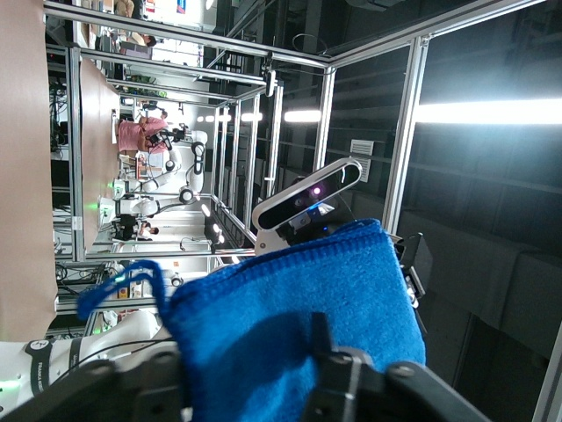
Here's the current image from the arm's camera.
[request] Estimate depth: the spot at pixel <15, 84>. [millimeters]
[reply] About 965 millimeters
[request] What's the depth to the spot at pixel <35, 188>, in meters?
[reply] About 1.15 meters
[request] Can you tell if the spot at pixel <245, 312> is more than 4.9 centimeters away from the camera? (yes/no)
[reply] Yes
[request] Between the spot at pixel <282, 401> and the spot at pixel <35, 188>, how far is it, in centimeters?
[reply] About 134 centimeters
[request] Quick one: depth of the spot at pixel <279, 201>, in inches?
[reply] About 12 inches
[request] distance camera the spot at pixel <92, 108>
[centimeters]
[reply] About 225 centimeters
